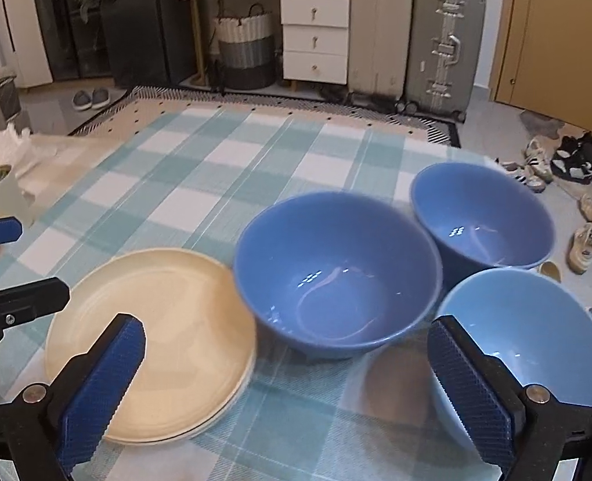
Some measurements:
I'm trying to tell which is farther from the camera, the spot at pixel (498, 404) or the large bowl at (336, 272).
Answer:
Farther: the large bowl at (336, 272)
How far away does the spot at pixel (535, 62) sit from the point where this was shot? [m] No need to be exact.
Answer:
The spot at pixel (535, 62) sits about 1.81m away.
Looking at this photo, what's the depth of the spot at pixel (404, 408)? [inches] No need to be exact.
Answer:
The depth is 12in.
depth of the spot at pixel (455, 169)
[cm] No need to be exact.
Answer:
Roughly 42cm from the viewpoint.
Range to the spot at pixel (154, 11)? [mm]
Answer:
Close to 1794mm.
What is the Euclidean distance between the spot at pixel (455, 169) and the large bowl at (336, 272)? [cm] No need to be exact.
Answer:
Straight line: 21cm.
